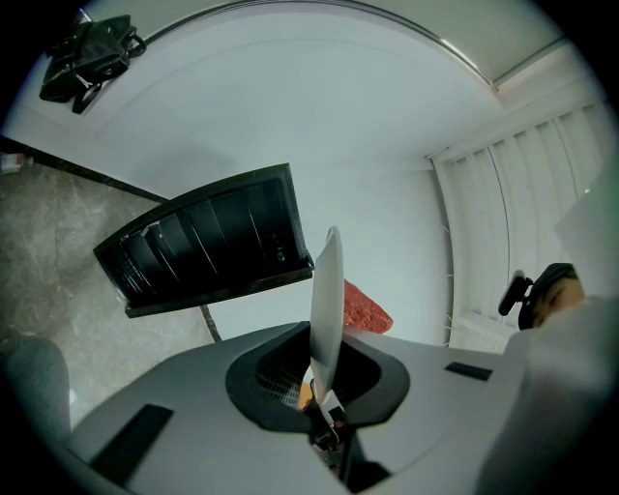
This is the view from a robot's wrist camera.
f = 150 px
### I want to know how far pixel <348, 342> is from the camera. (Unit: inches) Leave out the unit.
2.7

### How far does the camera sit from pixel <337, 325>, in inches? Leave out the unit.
2.9

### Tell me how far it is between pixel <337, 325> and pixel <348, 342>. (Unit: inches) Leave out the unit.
0.4

